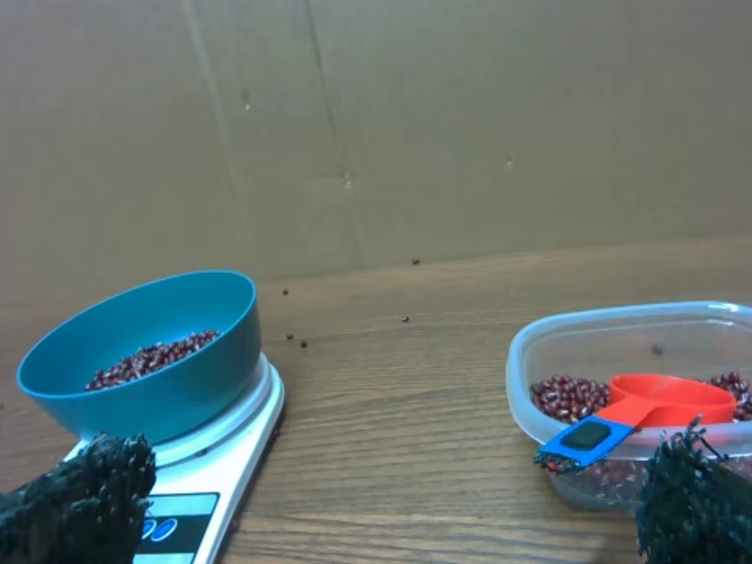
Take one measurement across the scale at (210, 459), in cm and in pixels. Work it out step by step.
Actual size ~ 6.4 cm
Opposite edges: (164, 442), (249, 483)
Size in the image = sqrt((249 - 164)**2 + (483 - 442)**2) = 94 px
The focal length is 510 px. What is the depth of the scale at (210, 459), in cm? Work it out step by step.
Distance from the camera = focal length * actual size / size in the image = 510 * 6.4 / 94 = 34.7 cm
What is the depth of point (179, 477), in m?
0.34
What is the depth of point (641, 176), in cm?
55.9
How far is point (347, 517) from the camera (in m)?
0.31
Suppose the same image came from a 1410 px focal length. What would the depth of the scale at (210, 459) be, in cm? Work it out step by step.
Distance from the camera = focal length * actual size / size in the image = 1410 * 6.4 / 94 = 96.0 cm
